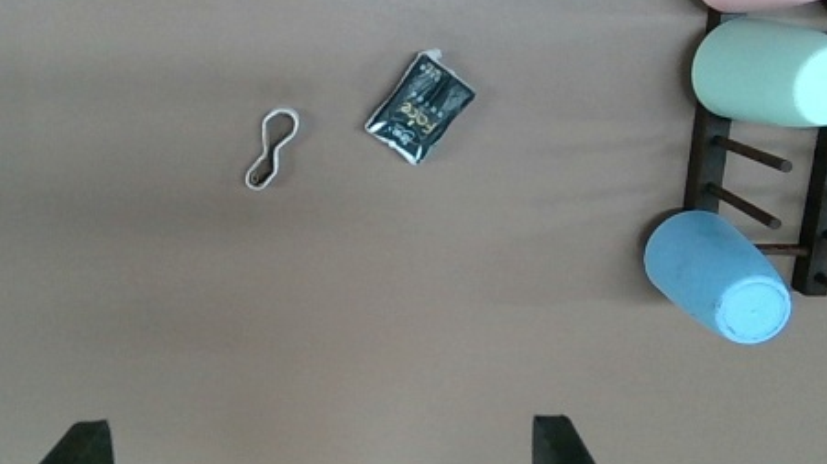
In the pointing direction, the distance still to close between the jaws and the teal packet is 39.6 centimeters.
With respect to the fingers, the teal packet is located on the right.
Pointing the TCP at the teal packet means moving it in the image up.
